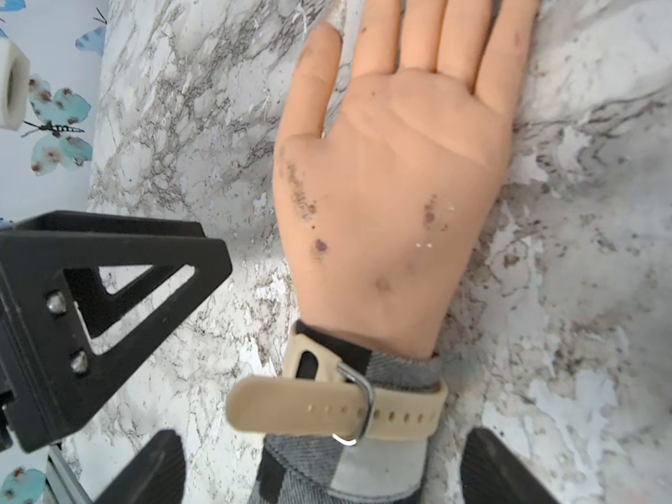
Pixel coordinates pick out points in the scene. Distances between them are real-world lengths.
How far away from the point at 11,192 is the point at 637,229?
0.748 meters

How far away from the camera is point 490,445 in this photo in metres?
0.091

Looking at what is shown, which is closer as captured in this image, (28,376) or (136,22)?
(28,376)

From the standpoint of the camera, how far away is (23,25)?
589 millimetres

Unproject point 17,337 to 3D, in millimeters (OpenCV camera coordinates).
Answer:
(-93, 23, 114)

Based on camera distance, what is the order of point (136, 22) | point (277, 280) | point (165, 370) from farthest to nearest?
point (136, 22) → point (165, 370) → point (277, 280)

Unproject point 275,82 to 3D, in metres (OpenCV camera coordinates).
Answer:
(-0.040, -0.104, 0.257)

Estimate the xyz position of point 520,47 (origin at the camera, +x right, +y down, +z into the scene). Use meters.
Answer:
(0.063, -0.066, 0.139)

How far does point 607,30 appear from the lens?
128 mm

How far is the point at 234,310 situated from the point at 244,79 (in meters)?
0.155

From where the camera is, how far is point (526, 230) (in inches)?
5.57

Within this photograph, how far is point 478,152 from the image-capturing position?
5.28 inches

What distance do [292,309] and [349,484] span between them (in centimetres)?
10.7

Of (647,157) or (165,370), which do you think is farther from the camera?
(165,370)

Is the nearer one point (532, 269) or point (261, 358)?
point (532, 269)

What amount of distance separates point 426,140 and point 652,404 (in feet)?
0.305

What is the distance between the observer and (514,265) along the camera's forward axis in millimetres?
144

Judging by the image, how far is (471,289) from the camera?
0.154m

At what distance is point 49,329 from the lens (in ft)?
0.391

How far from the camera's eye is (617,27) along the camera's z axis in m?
0.126

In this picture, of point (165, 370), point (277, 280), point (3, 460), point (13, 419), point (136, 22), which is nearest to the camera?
point (13, 419)

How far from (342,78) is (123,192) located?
0.368m

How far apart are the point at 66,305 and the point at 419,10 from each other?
0.516 feet
